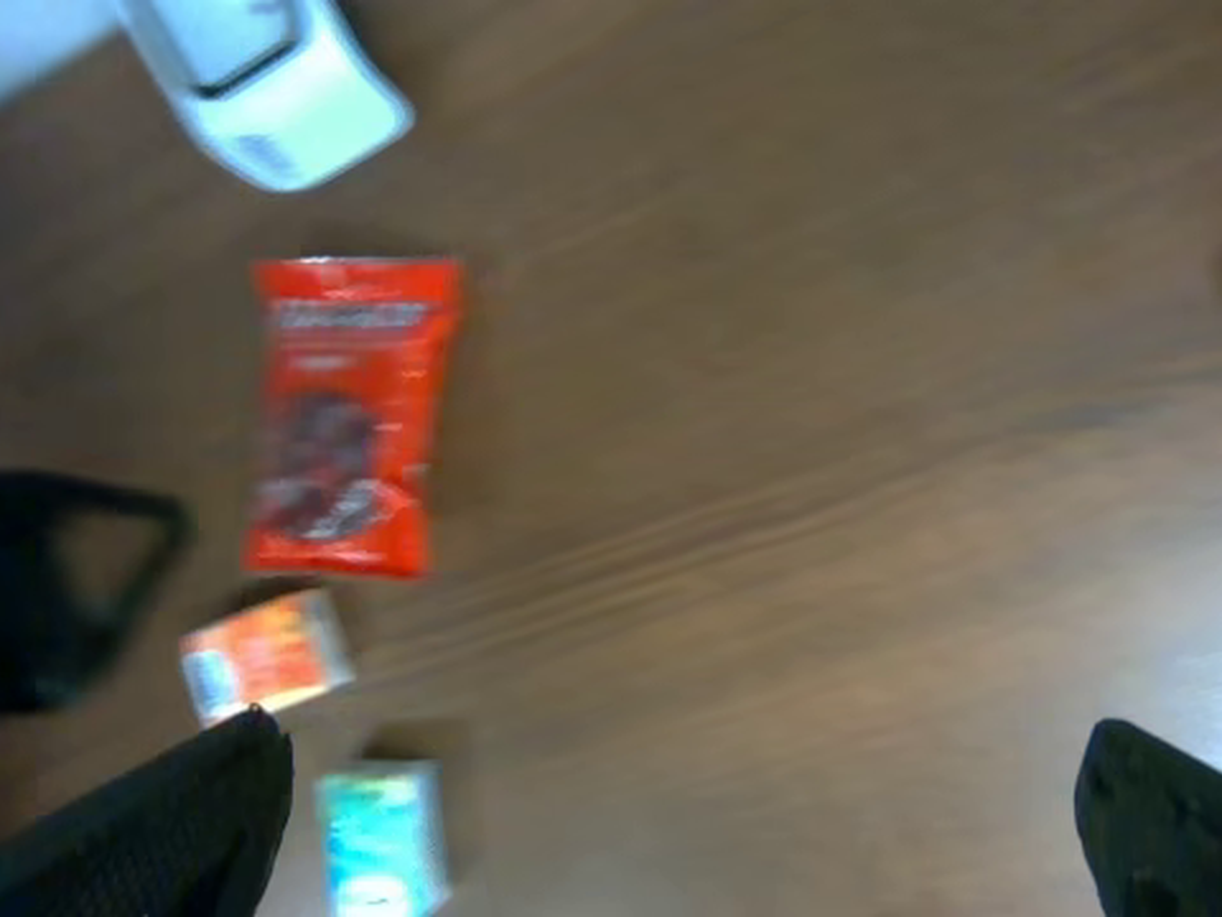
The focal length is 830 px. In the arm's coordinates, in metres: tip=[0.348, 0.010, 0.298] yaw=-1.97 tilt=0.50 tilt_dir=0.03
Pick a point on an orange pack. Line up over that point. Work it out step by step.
Orange pack: pixel (362, 314)
Spot straight below the gripper: (823, 545)
Offset right in the image ≈ -0.232 m
Offset up in the image ≈ 0.113 m
Image right, in the arm's axes = (cos(yaw), sin(yaw)) = (cos(-1.97), sin(-1.97)) = (-0.389, -0.921)
Image up, in the arm's axes = (-sin(yaw), cos(yaw)) = (0.921, -0.389)
Move = offset right × image right + offset up × image up = -0.232 × (-0.389, -0.921) + 0.113 × (0.921, -0.389) = (0.194, 0.170) m
New position = tip + move = (0.348, 0.010) + (0.194, 0.170) = (0.542, 0.180) m
Length of the move = √(0.194² + 0.170²) = 0.258 m
Lined up already (within 0.02 m)? 0.258 ≥ 0.02, so no
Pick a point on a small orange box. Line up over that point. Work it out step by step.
Small orange box: pixel (266, 661)
Spot straight below the gripper: (823, 545)
Offset right in the image ≈ -0.286 m
Offset up in the image ≈ -0.068 m
Image right, in the arm's axes = (cos(yaw), sin(yaw)) = (cos(-1.97), sin(-1.97)) = (-0.389, -0.921)
Image up, in the arm's axes = (-sin(yaw), cos(yaw)) = (0.921, -0.389)
Move = offset right × image right + offset up × image up = -0.286 × (-0.389, -0.921) + (-0.068) × (0.921, -0.389) = (0.049, 0.290) m
New position = tip + move = (0.348, 0.010) + (0.049, 0.290) = (0.397, 0.300) m
Length of the move = √(0.049² + 0.290²) = 0.294 m
Lined up already (within 0.02 m)? 0.294 ≥ 0.02, so no
